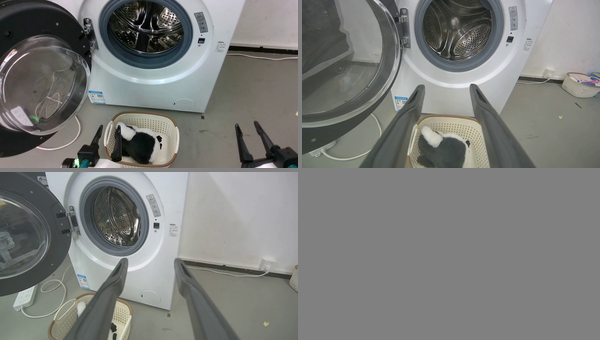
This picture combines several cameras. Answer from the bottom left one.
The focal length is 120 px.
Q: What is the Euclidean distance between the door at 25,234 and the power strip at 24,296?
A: 23.1 inches
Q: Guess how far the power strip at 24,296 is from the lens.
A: 27.6 inches
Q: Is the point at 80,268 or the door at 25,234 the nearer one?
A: the door at 25,234
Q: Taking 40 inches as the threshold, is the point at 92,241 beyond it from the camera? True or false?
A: false
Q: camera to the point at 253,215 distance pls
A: 29.8 inches
